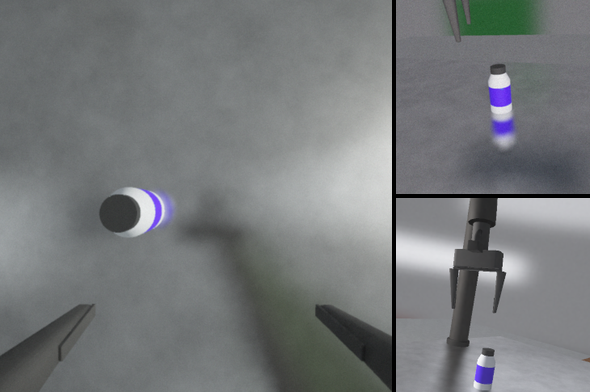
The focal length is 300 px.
What's the camera depth reading for the bottle at pixel (131, 211)?
9.0 in
Estimate the distance from the camera to pixel (100, 147).
12.8 in
Distance of pixel (132, 375) from camera < 5.1 in? Return a boolean.
false
Are the camera and pixel (283, 161) less than 9 in apart? Return a boolean.
false
Estimate how far from the lens pixel (74, 46) is.
13.0 in
